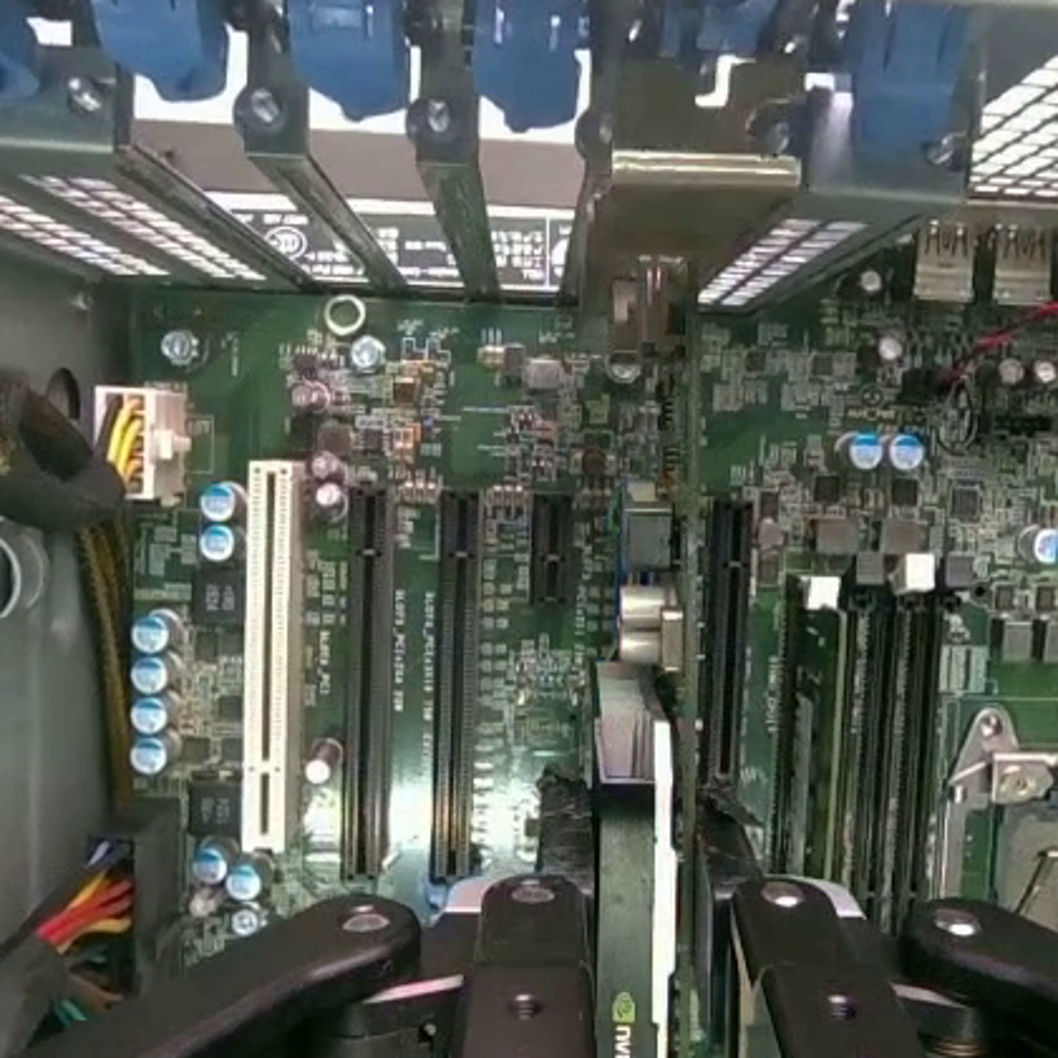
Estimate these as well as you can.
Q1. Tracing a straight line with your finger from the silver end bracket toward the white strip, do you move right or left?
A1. left

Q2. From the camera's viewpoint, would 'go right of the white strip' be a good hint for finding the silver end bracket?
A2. yes

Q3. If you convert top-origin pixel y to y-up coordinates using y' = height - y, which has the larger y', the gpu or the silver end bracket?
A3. the silver end bracket

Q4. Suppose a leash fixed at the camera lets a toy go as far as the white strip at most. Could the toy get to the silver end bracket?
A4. yes

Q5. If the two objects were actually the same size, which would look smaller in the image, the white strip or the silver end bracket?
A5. the white strip

